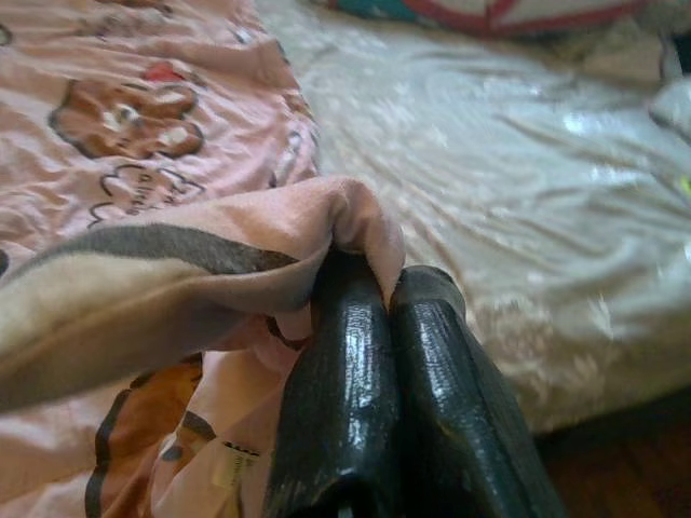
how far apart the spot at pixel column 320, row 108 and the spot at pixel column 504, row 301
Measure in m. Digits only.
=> 0.481
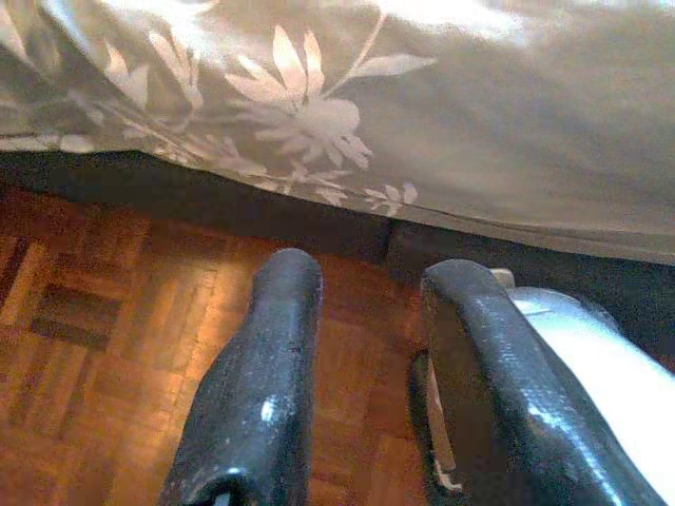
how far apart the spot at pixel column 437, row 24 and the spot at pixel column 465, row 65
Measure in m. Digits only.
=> 0.024
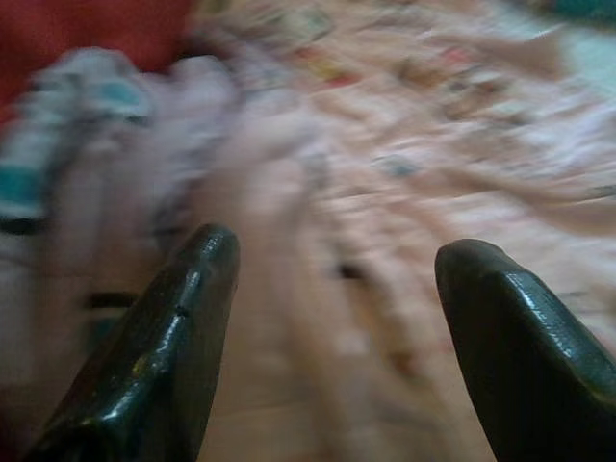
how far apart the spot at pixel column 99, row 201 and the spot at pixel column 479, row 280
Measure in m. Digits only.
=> 0.240
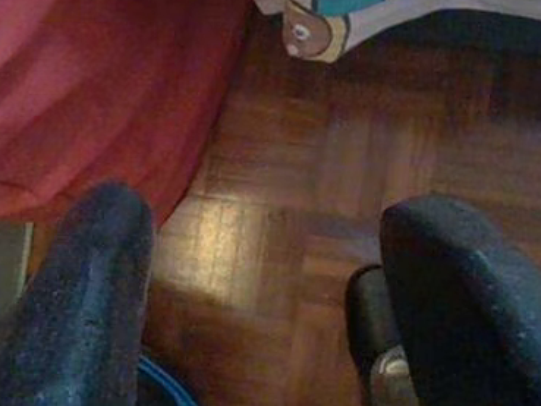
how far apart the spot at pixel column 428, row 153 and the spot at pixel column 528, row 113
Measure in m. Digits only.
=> 0.117
